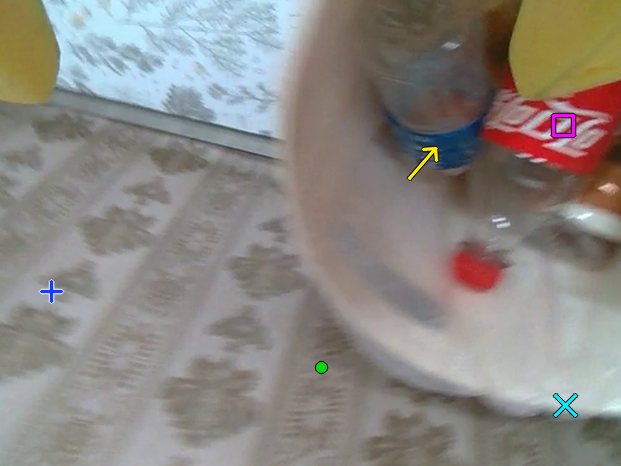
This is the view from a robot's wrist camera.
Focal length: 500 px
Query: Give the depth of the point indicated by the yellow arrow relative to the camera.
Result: 31.1 cm
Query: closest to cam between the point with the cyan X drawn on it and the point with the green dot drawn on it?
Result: the point with the cyan X drawn on it
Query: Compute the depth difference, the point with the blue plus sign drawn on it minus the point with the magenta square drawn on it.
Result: 13.2 cm
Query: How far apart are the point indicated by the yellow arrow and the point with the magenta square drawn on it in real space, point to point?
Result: 8.1 cm
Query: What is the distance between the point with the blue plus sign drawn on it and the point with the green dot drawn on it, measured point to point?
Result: 21.8 cm
